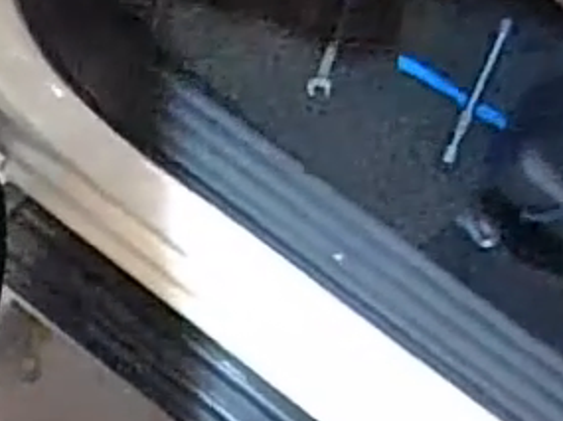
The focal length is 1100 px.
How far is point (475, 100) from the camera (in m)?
0.949
